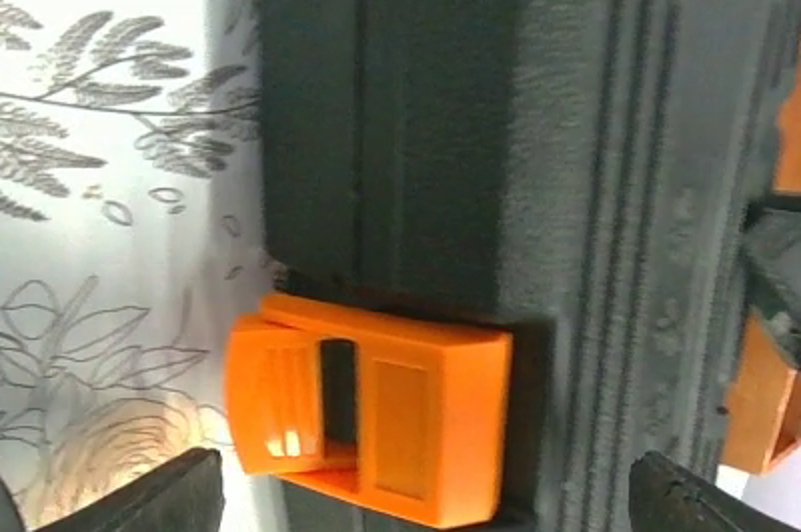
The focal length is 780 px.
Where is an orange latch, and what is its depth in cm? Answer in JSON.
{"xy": [425, 461], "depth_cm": 13.6}
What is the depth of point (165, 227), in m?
0.142
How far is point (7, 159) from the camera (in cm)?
11.7
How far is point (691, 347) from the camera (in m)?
0.193
